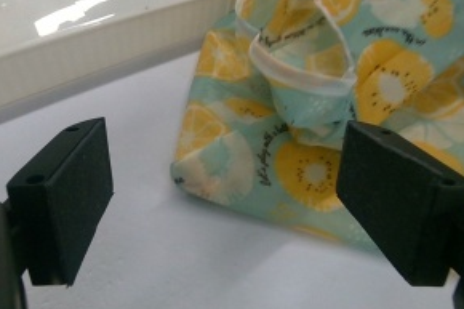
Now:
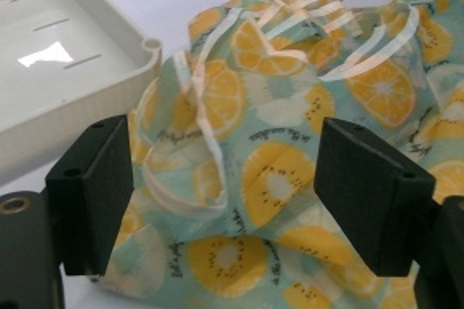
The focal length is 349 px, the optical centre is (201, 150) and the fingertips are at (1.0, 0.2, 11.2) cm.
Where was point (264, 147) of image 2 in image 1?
[379, 43]
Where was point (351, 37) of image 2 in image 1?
out of view
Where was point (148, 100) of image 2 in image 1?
out of view
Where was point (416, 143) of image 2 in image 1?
out of view
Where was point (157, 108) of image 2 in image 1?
[255, 7]
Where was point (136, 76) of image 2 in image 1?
out of view
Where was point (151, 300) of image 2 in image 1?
[237, 207]
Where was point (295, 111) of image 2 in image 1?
[410, 12]
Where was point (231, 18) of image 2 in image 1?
out of view
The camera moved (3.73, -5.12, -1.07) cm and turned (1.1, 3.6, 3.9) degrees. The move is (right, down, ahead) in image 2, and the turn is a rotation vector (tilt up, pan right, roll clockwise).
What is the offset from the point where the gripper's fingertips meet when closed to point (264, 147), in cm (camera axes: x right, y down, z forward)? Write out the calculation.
Match in image 1: (379, 43)
Lens distortion: small
Corrected for the turn = (379, 43) rotated by (-1.1, -3.6, -3.9) degrees = (344, 43)
Disparity in y = 43 − 147 = -104 px
Pixels from centre = 43 − 150 = -107 px
Depth = (focal length × move down − pixels from centre × move ahead) / disparity = (349 × (-5.12) − (-107) × (-1.07)) / (-104) = (-1786.88 − 114.49) / (-104) = -1901.37 / (-104) = 18.3 cm
Right of the camera = (x − centre x) × depth / focal length = (264 − 201) × 18.3 / 349 = 3.3 cm
Down from the camera = (y − centre y) × depth / focal length = (147 − 150) × 18.3 / 349 = -0.2 cm
From the fingertips = (right, down, depth) − fingertips = (3.3, -0.2, 18.3) − (1.0, 0.2, 11.2) = (2.3, -0.4, 7.1) cm
Is that point where the fingertips would close? no
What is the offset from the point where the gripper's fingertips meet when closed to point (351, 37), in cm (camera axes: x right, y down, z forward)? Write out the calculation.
Match in image 1: out of view, so can't triangulate
Estimated depth ≈ 24.7 cm
Right of the camera = (x − centre x) × depth / focal length = (351 − 201) × 24.7 / 349 = 10.6 cm
Down from the camera = (y − centre y) × depth / focal length = (37 − 150) × 24.7 / 349 = -8.0 cm
From the fingertips = (right, down, depth) − fingertips = (10.6, -8.0, 24.7) − (1.0, 0.2, 11.2) = (9.6, -8.2, 13.5) cm
Is that point where the fingertips would close? no
